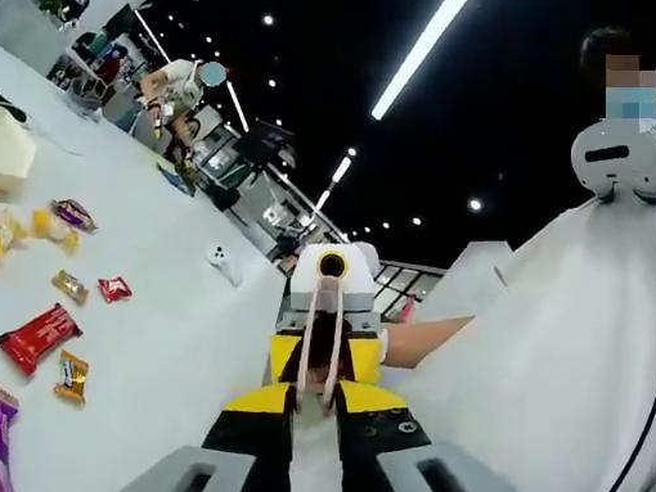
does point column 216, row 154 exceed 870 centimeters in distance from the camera No
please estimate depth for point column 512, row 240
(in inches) 118.7 inches
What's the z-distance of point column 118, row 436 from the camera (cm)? 11.7 centimeters
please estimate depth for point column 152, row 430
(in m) 0.151 meters
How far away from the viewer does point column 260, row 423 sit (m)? 0.073 meters
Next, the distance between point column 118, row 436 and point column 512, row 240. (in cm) 390.7 centimeters
